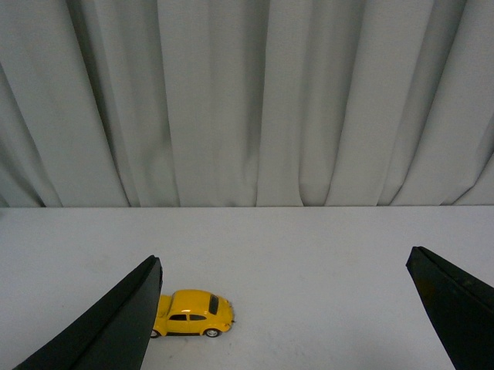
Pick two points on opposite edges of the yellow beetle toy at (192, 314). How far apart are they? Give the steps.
True size: about 4.9 cm
Endpoints: (192, 290), (192, 334)
Apparent size = 334 - 290 = 44 px
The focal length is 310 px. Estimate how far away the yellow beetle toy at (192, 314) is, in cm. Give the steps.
Depth = focal length * true size / apparent size = 310 * 4.9 / 44 = 34.5 cm
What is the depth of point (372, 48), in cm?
39.7
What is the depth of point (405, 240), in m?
0.508
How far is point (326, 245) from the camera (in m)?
0.501
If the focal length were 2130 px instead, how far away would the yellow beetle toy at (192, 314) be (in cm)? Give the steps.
Depth = focal length * true size / apparent size = 2130 * 4.9 / 44 = 237.2 cm
